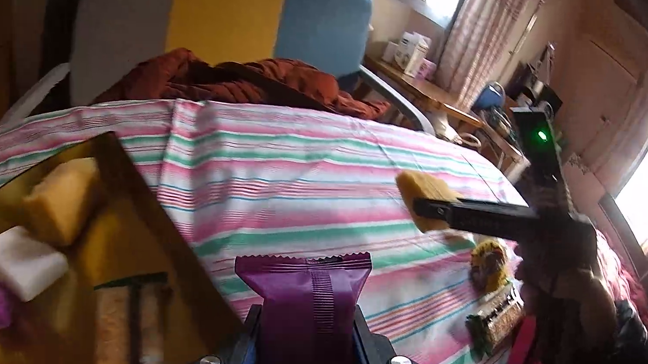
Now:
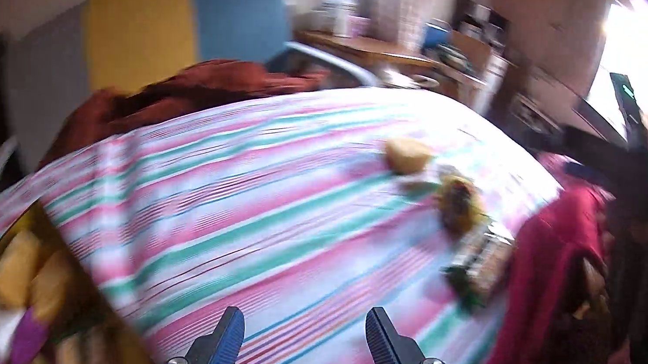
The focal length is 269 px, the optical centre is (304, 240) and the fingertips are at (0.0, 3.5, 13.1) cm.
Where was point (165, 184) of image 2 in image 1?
[241, 165]
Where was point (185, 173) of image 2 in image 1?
[262, 162]
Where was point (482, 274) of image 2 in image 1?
[495, 328]
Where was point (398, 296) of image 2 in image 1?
[429, 329]
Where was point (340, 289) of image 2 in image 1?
[386, 310]
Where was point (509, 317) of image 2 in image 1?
out of view
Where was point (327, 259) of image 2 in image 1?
[377, 282]
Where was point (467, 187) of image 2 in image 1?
[500, 252]
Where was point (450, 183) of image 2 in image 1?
[486, 245]
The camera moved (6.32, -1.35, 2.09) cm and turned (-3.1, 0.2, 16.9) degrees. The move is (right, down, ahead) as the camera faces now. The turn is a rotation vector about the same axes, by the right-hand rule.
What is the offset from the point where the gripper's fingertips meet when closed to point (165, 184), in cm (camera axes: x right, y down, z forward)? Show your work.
Match in image 1: (241, 165)
Lens distortion: too large to triangulate
Estimated depth ≈ 28.5 cm
Right of the camera ≈ -16.6 cm
Down from the camera ≈ -6.7 cm
Offset = (right, down, depth) - fingertips = (-16.6, -6.7, 28.5) - (0.0, 3.5, 13.1) = (-16.6, -10.2, 15.4) cm
Between the fingers? no
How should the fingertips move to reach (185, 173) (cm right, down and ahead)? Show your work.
Match in image 1: (262, 162)
Lens distortion: too large to triangulate
Estimated depth ≈ 30.1 cm
Right of the camera ≈ -14.6 cm
Down from the camera ≈ -8.2 cm
Offset = (right, down, depth) - fingertips = (-14.6, -8.2, 30.1) - (0.0, 3.5, 13.1) = (-14.6, -11.7, 17.0) cm
Between the fingers? no
